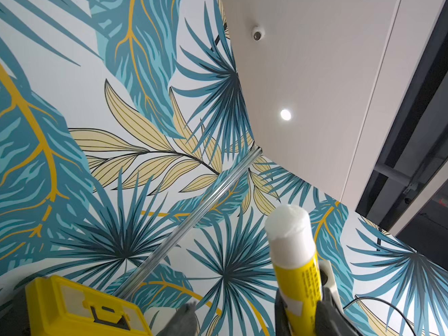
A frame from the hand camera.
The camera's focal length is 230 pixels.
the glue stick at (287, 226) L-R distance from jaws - Right: 0.6 inches.
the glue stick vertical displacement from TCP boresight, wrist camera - Up: 0.9 inches.
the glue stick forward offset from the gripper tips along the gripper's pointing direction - 0.9 inches.
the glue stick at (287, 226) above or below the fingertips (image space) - Above.
